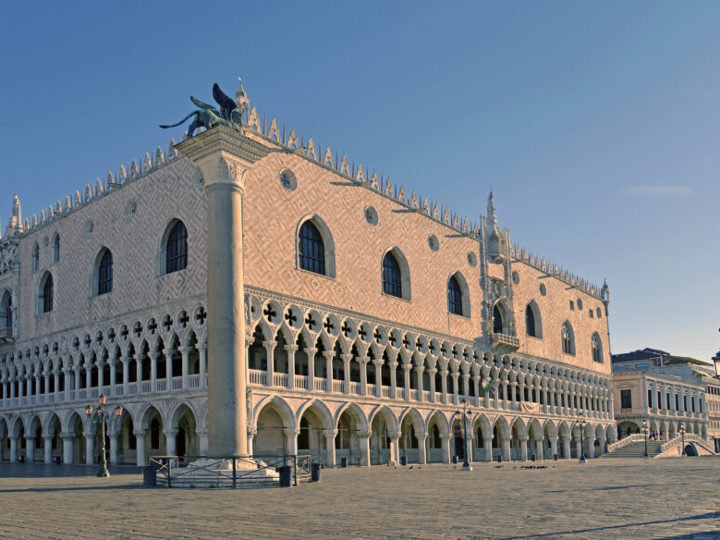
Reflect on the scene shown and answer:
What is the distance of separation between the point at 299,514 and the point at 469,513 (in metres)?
2.92

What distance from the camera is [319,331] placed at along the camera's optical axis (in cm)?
3562

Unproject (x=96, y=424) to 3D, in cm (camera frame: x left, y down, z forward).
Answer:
(1301, 764, 3824)

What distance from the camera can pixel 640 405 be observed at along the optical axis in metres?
75.6

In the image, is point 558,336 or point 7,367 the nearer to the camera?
point 7,367

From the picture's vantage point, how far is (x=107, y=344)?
37.1m

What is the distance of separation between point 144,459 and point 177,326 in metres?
6.69

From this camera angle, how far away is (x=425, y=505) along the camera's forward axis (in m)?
15.1

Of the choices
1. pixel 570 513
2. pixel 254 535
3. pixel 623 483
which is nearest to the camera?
pixel 254 535

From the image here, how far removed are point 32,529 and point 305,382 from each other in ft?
76.5

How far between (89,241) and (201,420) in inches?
546

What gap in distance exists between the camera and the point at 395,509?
14125mm

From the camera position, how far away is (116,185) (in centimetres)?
3813

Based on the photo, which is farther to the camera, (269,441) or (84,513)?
(269,441)

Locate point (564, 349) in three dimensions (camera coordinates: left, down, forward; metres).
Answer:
(-16.26, 6.29, 62.17)

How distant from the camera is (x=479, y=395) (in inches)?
1941

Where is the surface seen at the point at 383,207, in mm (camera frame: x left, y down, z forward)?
(-1247, -3373, 42037)

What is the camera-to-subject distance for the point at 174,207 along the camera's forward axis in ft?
112

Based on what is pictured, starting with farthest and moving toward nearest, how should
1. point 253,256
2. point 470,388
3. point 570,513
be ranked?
point 470,388, point 253,256, point 570,513

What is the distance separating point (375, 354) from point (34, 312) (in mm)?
19771

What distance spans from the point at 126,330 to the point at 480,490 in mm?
21870

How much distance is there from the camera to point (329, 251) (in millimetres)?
37261

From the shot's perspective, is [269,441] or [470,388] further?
[470,388]
